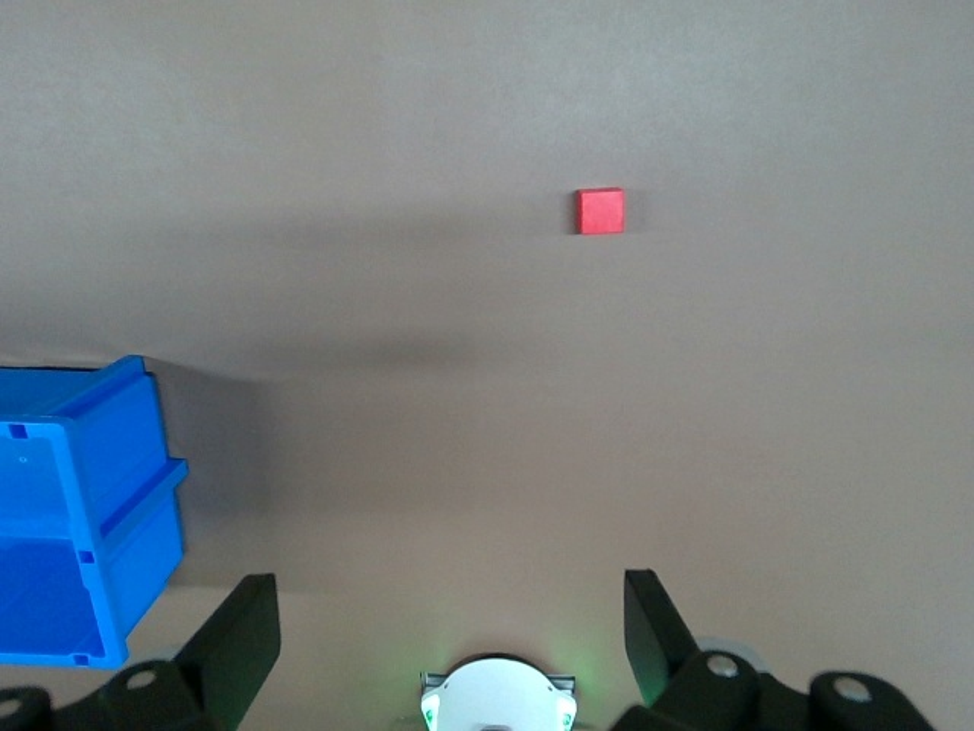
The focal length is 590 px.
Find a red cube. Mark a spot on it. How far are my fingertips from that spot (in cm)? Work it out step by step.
Where the fingertips would meet: at (451, 582), depth ≈ 16.4 cm
Red cube: at (600, 206), depth ≈ 48.4 cm
Forward = object depth − fingertip depth = 48.4 − 16.4 = 32.0 cm
Right of the fingertips ≈ 10.1 cm
Down from the fingertips ≈ -19.3 cm
Straight-line distance = √(forward² + right² + down²) = √(32.0² + 10.1² + (-19.3)²) = 38.7 cm
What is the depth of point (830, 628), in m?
0.666
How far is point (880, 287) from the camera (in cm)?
52.6
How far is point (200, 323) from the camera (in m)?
0.571
